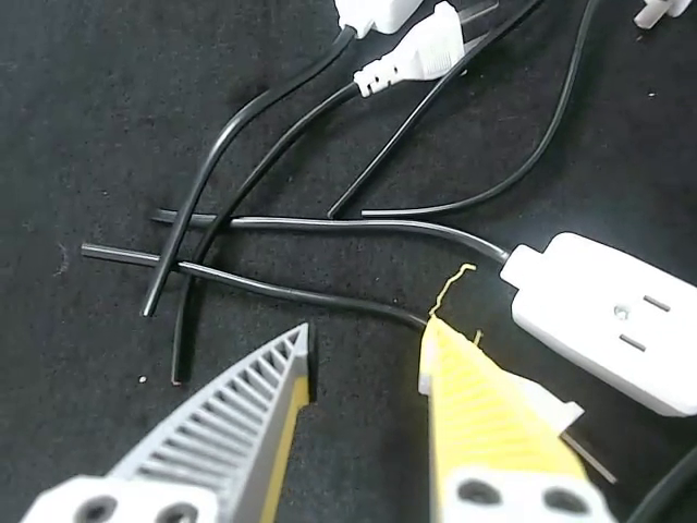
Prompt: Is the camera closer to the surface at x=512, y=19 than to the tabletop @ x=98, y=142?
Response: yes

Prompt: How far back from the lens is the surface at x=570, y=64? [m]
Response: 0.172

Prompt: Tell me the distance from the camera to the surface at x=513, y=313. [m]
Response: 0.140

Prompt: Can you tell if the surface at x=211, y=459 is closer to the camera than the surface at x=291, y=501?
Response: yes

